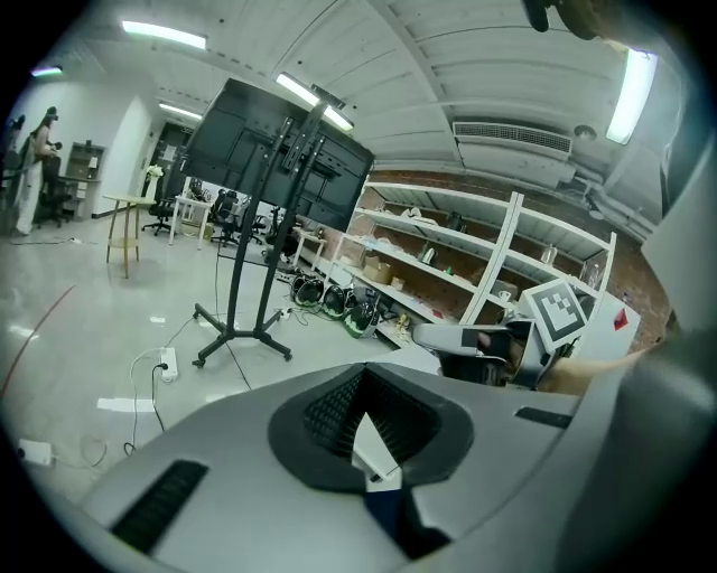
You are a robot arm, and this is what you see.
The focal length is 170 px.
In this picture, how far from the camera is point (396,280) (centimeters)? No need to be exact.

It's about 208 cm away.

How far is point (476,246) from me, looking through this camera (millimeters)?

The depth is 1519 mm.

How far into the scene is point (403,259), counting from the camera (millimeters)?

The camera is 1866 mm from point (403,259).

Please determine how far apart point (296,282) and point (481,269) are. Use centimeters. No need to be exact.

That's roughly 235 cm.

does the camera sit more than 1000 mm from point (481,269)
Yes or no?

yes

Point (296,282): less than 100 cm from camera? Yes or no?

no

